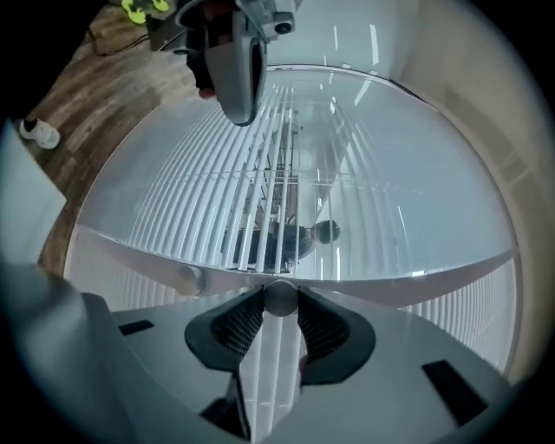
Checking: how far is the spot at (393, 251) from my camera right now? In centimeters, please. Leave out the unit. 13.2
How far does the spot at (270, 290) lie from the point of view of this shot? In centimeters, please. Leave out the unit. 10.6
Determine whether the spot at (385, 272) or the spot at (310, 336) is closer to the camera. spot at (310, 336)
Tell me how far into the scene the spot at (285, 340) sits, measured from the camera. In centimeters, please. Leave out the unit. 10.1
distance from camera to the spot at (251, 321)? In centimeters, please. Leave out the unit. 8.6
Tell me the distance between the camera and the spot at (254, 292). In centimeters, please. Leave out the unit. 9.6
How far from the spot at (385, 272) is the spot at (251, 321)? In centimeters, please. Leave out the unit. 15.1
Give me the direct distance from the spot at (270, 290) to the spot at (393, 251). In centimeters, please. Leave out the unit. 15.6
